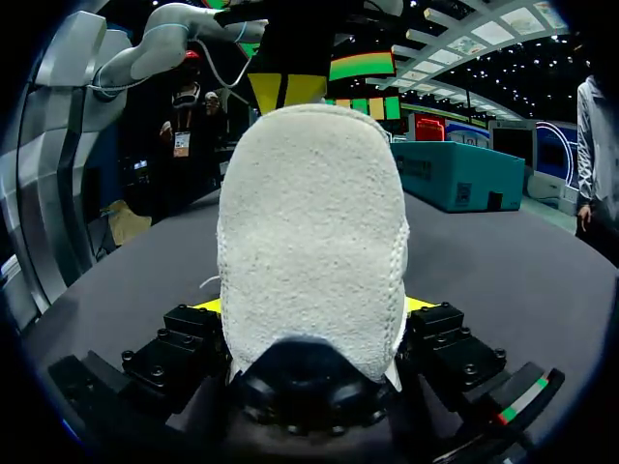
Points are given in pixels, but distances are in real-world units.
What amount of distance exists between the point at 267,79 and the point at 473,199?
43.4cm

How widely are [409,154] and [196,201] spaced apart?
617 millimetres

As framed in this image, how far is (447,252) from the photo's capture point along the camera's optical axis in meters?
0.208

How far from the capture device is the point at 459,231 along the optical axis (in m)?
0.263

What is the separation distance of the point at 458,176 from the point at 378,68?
7.540 meters

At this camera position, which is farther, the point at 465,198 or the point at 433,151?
the point at 433,151

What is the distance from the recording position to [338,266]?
5.5 cm

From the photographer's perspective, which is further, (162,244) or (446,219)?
(446,219)

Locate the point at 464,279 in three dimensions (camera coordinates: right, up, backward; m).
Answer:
(0.148, -0.056, -0.156)

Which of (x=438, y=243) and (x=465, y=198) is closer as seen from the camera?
(x=438, y=243)

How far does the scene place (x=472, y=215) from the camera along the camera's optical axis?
1.076ft

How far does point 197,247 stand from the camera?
248 mm

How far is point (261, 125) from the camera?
62 mm

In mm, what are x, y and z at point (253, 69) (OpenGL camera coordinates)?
(-35, 89, -90)

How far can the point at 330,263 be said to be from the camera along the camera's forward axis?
0.179ft

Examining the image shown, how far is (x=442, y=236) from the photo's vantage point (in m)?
0.252

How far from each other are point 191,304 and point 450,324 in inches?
7.12

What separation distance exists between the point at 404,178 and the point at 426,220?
0.262 meters

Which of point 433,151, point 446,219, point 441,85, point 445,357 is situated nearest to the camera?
point 445,357

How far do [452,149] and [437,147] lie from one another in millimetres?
51

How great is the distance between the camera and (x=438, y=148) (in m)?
0.350

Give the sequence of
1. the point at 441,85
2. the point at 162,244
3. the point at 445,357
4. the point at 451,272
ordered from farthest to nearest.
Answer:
the point at 441,85 → the point at 162,244 → the point at 451,272 → the point at 445,357

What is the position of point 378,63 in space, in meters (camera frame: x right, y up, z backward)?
(2.241, 5.524, -5.271)
